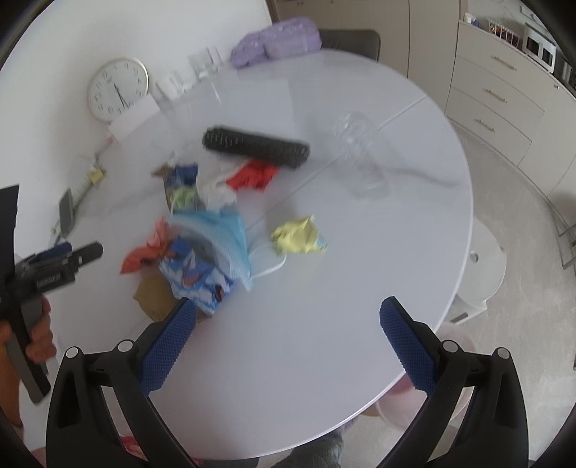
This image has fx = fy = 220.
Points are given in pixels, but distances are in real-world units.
the spot at pixel column 325, row 52 distance from the spot at pixel column 158, row 261: 0.807m.
more distant of the spot at pixel column 158, row 261 / the spot at pixel column 325, row 52: The spot at pixel column 325, row 52.
nearer item, the spot at pixel column 196, row 404 vs the spot at pixel column 193, row 165: The spot at pixel column 196, row 404.
